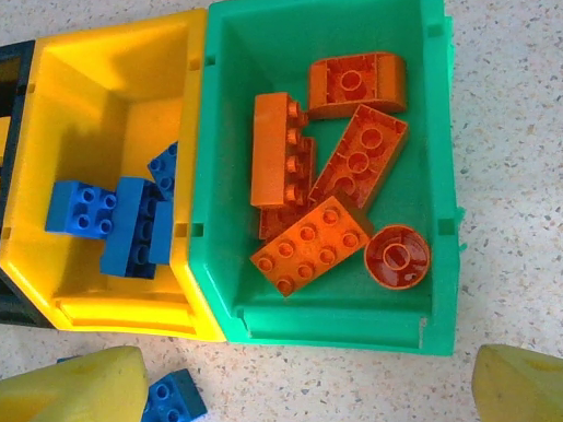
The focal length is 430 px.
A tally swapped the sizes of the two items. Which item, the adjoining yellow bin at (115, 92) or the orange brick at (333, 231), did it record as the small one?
the adjoining yellow bin
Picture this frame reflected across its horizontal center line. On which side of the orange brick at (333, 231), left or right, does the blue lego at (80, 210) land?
left
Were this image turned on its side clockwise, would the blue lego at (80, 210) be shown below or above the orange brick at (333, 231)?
above
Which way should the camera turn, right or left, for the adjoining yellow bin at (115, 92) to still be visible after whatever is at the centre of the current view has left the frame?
left
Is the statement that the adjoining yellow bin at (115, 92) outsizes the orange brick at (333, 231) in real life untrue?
no
